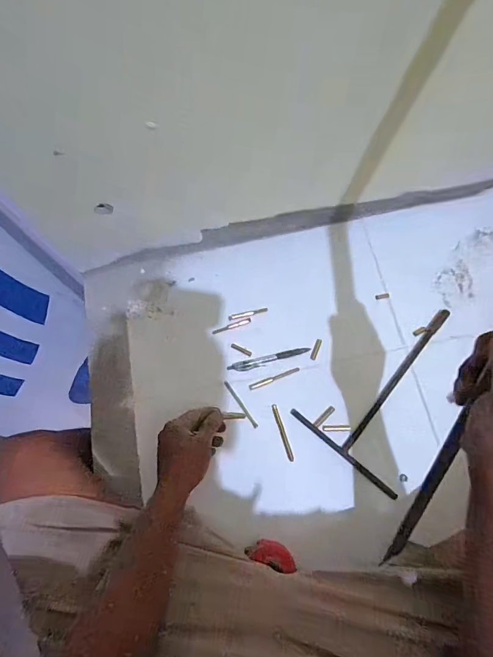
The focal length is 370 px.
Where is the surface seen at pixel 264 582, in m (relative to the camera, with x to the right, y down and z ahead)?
(0.021, 0.295, 0.432)

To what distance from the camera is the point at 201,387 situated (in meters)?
0.726

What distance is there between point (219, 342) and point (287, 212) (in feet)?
0.839

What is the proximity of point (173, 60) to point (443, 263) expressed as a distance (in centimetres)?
54.9

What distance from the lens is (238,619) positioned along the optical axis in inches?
16.24

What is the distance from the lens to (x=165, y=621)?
0.403 meters

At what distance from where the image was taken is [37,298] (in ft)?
2.564

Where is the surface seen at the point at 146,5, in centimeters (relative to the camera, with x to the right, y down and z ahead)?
(-11.8, -38.3, 44.2)

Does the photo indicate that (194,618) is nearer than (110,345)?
Yes

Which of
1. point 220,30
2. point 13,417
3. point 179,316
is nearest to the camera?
point 220,30

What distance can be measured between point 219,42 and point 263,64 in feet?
0.214

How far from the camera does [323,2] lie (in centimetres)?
47.8

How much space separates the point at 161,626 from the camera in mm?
400

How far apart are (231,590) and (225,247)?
1.665 feet

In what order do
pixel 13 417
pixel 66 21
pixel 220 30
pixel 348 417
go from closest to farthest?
pixel 66 21 → pixel 220 30 → pixel 348 417 → pixel 13 417

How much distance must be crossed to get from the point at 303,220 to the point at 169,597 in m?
0.587

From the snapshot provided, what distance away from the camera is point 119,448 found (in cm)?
59.7

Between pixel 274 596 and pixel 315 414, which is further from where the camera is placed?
pixel 315 414

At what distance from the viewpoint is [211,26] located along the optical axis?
482 mm

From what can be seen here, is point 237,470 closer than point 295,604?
No

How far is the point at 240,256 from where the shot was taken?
675mm

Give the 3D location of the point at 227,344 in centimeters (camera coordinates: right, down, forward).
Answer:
(-3.2, 2.8, 64.5)

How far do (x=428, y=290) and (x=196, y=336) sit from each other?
43.5cm
